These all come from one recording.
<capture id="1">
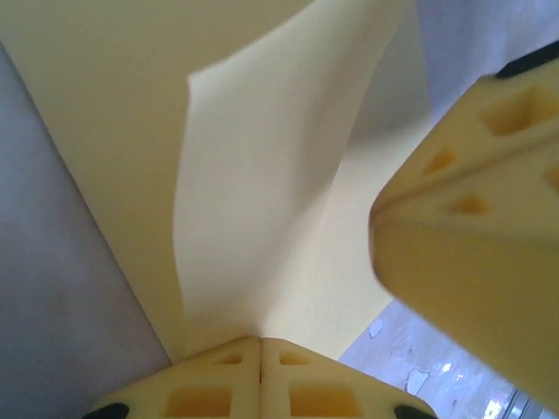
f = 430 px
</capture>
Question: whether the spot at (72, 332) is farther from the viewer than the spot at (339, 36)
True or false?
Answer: False.

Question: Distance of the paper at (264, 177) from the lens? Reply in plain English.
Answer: In this image, the depth of the paper at (264, 177) is roughly 3.3 inches.

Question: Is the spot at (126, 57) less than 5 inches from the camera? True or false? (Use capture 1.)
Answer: True.

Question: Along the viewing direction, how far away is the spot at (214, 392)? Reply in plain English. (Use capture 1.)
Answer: The photo places the spot at (214, 392) at a depth of 2.8 inches.

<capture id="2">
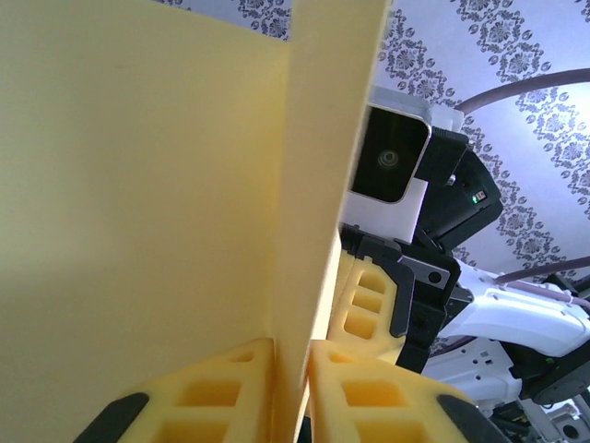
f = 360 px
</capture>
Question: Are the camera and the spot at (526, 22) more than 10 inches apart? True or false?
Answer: True.

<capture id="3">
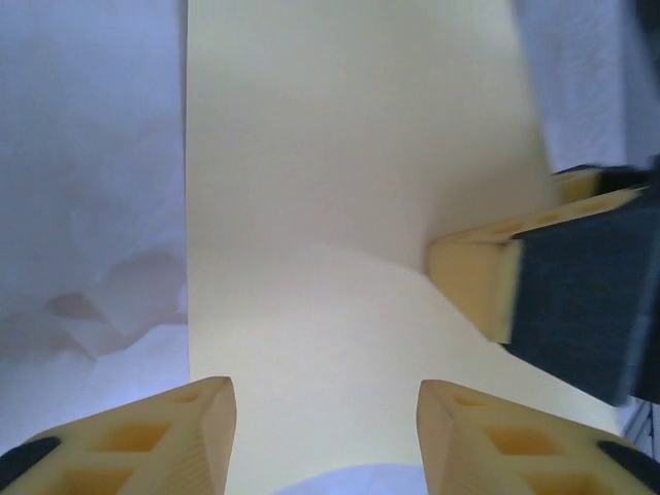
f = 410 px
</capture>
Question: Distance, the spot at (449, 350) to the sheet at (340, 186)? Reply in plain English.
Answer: Straight-line distance, the spot at (449, 350) to the sheet at (340, 186): 4.7 inches.

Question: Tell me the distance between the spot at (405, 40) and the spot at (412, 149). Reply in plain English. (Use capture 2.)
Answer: Between the spot at (405, 40) and the spot at (412, 149), the distance is 21.7 inches.

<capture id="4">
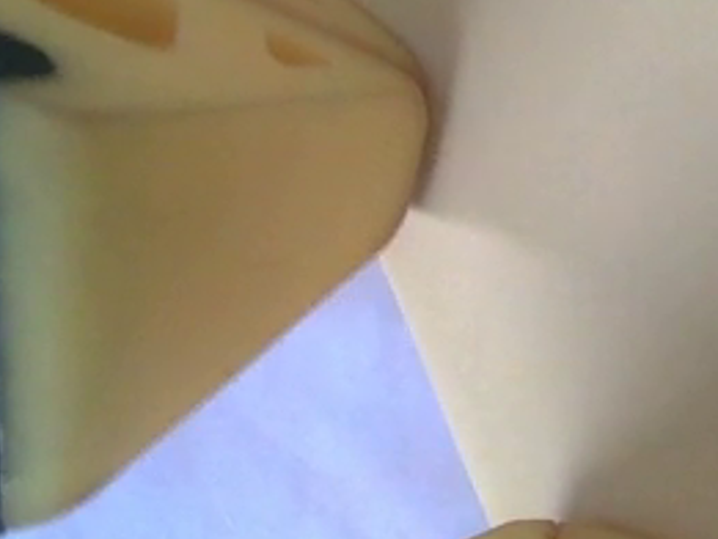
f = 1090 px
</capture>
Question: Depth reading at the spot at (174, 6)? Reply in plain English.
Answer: The spot at (174, 6) has a depth from the camera of 3.0 inches.

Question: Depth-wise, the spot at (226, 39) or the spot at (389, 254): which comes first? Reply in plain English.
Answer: Depth-wise, of the spot at (226, 39) and the spot at (389, 254), the nearer is the spot at (226, 39).

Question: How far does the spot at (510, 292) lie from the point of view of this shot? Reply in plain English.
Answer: The spot at (510, 292) is at a depth of 3.6 inches.

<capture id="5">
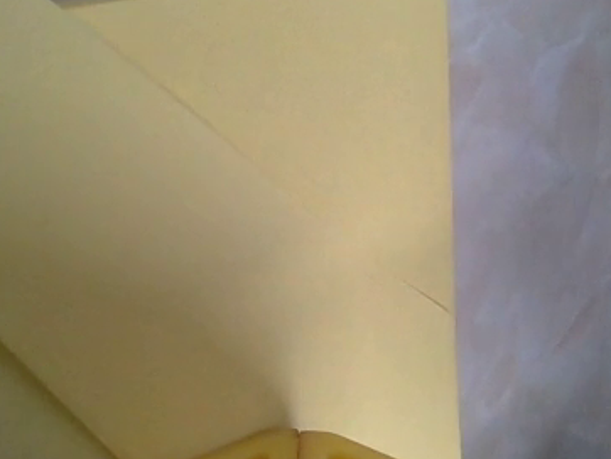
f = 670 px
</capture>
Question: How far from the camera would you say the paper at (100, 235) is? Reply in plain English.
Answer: The paper at (100, 235) sits 2.7 inches from the camera.

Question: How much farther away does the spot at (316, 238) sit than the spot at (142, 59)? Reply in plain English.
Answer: Depth-wise, the spot at (316, 238) exceeds the spot at (142, 59) by 0.9 inches.

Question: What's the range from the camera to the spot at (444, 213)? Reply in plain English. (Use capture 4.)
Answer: From where the picture was taken, the spot at (444, 213) is about 3.7 inches away.

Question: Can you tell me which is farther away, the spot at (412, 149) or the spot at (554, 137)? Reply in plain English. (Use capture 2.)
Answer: Between the spot at (412, 149) and the spot at (554, 137), the one lying at greater depth is the spot at (554, 137).

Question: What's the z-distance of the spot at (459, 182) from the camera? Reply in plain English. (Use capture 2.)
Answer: The spot at (459, 182) lies at roughly 8.9 inches from the camera.

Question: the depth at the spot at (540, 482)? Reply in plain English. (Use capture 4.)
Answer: The estimated depth of the spot at (540, 482) from the camera is 3.7 inches.

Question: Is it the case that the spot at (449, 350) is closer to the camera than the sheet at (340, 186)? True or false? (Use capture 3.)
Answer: False.

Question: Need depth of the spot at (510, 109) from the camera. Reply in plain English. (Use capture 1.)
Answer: The estimated depth of the spot at (510, 109) from the camera is 2.9 inches.

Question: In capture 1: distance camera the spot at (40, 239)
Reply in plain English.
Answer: Judging by eye, the spot at (40, 239) is 2.4 inches from the camera.

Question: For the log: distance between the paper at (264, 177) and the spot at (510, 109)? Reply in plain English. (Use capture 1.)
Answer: The 3D distance between the paper at (264, 177) and the spot at (510, 109) comes to 1.7 inches.

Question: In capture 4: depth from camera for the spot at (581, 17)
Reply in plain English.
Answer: Along the camera's viewing axis, the spot at (581, 17) is 3.1 inches out.

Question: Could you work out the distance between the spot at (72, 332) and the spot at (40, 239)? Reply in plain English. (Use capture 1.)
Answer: Going straight from the spot at (72, 332) to the spot at (40, 239) covers 0.6 inches.

